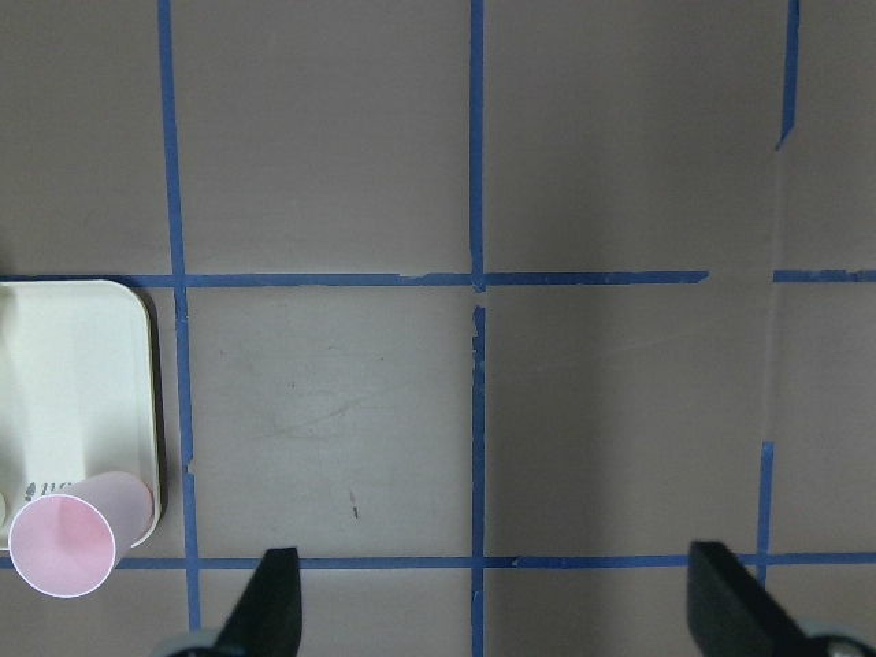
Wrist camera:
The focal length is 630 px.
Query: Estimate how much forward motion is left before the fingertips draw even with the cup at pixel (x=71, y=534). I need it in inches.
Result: Around 12.0 inches to go.
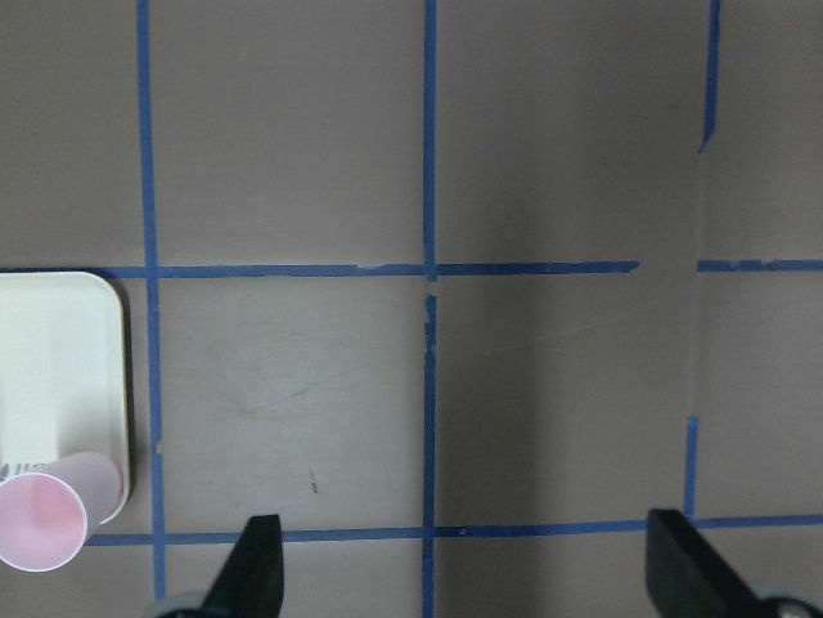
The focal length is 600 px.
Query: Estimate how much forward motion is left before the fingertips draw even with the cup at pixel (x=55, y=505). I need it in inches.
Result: Around 11.1 inches to go.
